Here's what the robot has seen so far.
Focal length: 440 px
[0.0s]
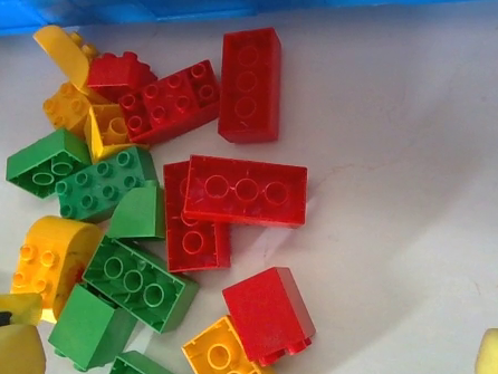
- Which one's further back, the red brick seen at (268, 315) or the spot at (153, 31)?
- The more distant is the spot at (153, 31).
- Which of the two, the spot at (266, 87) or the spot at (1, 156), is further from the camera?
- Farther: the spot at (1, 156)
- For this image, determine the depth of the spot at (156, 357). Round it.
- About 0.26 m from the camera.
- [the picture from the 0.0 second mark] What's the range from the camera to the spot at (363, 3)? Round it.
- It's about 0.24 m away.
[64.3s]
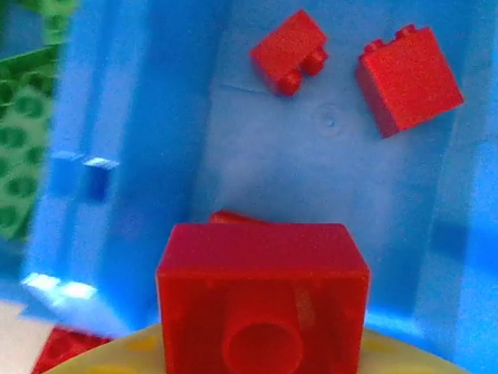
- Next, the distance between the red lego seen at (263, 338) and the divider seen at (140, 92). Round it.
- Around 0.09 m, point to point.
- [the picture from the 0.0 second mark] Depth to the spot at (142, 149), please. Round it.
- 0.28 m from the camera.
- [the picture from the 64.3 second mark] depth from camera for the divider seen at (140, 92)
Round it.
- Its depth is about 0.13 m.
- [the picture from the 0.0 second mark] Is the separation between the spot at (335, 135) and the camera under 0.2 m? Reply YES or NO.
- NO
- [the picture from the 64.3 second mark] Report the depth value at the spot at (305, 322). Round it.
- Estimated at 0.06 m.
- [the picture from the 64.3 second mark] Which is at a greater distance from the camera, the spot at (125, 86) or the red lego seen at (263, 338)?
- The spot at (125, 86) is the farther one.
